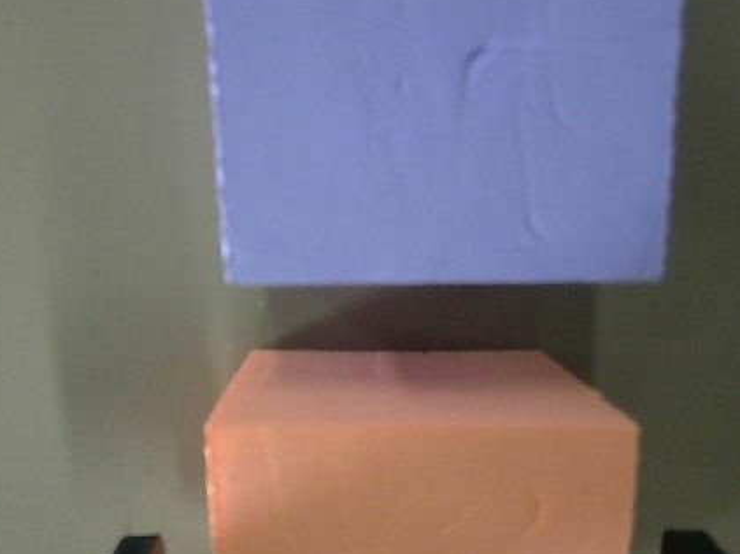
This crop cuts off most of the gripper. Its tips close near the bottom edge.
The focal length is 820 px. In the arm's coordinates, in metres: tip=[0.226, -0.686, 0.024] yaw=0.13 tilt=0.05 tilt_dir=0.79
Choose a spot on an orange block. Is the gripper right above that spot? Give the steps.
Orange block: at (421, 511)
Spot straight below the gripper: (411, 550)
Gap right in the picture ≈ -0.001 m
Gap up in the picture ≈ 0.022 m
Picture right, in the arm's axes = (cos(yaw), sin(yaw)) = (cos(0.13), sin(0.13)) = (0.992, 0.130)
Picture up, in the arm's axes = (-sin(yaw), cos(yaw)) = (-0.130, 0.992)
Move = gap right × picture right + gap up × picture up = -0.001 × (0.992, 0.130) + 0.022 × (-0.130, 0.992) = (-0.004, 0.022) m
New position = tip + move = (0.226, -0.686) + (-0.004, 0.022) = (0.222, -0.664) m
Length of the move = √((-0.004)² + 0.022²) = 0.022 m
Lined up (within 0.02 m)? 0.022 ≥ 0.02, so no
